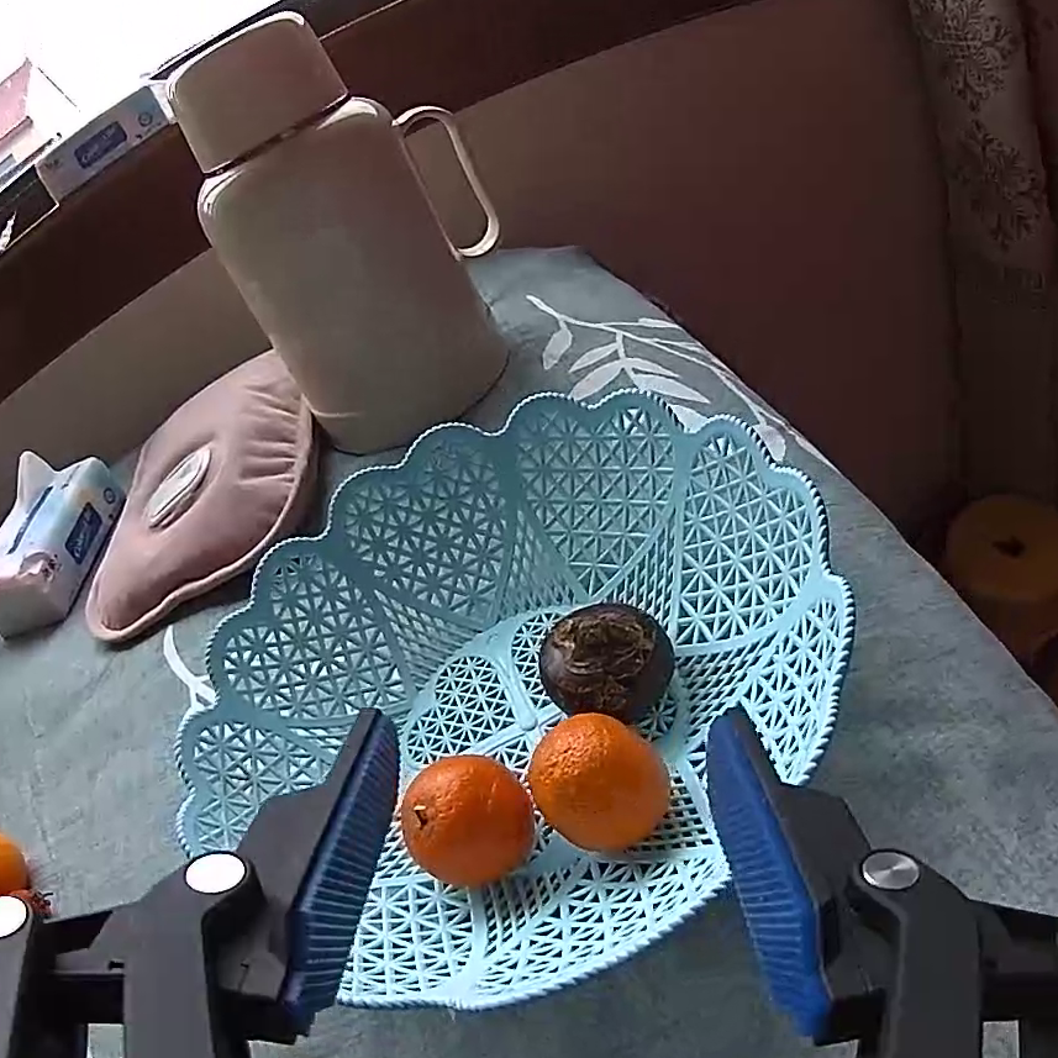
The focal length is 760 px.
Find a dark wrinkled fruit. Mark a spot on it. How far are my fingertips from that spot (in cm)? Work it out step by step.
Where the fingertips would meet: pixel (552, 748), depth ≈ 12.9 cm
Dark wrinkled fruit: pixel (605, 656), depth ≈ 23.0 cm
Forward = object depth − fingertip depth = 23.0 − 12.9 = 10.1 cm
Right of the fingertips ≈ 1.7 cm
Down from the fingertips ≈ -0.1 cm
Distance = √(forward² + right² + down²) = √(10.1² + 1.7² + (-0.1)²) = 10.2 cm
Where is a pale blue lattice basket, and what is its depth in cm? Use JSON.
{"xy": [433, 583], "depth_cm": 30.1}
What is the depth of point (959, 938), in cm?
6.2
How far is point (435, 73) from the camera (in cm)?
55.7
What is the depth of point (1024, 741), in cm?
17.8
